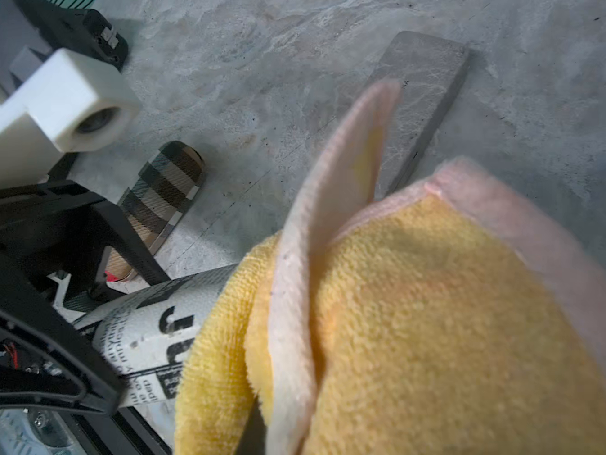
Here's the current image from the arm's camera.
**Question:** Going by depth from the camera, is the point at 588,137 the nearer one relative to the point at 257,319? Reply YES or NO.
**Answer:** NO

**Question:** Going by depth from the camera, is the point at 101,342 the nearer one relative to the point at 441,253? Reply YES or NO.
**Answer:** NO

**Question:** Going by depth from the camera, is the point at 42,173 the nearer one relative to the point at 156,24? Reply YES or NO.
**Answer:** YES

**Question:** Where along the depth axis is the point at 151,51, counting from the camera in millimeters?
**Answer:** Estimated at 446 millimetres.

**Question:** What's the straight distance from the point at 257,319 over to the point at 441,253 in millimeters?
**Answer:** Somewhere around 50 millimetres.

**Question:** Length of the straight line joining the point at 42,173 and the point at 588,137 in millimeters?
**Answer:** The distance is about 370 millimetres.

